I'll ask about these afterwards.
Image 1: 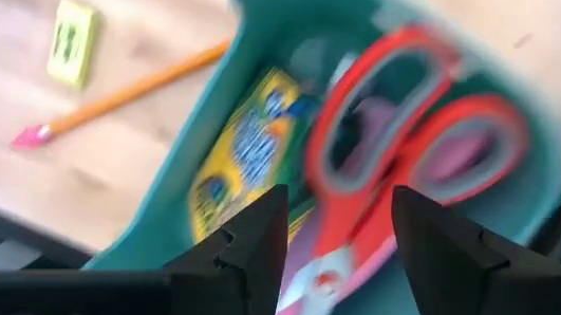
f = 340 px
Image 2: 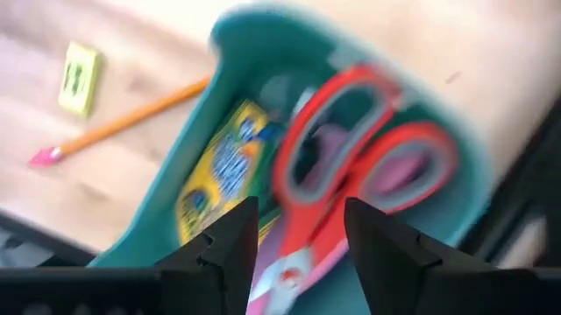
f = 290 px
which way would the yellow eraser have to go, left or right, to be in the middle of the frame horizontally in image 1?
Right.
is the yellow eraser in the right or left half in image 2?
Left.
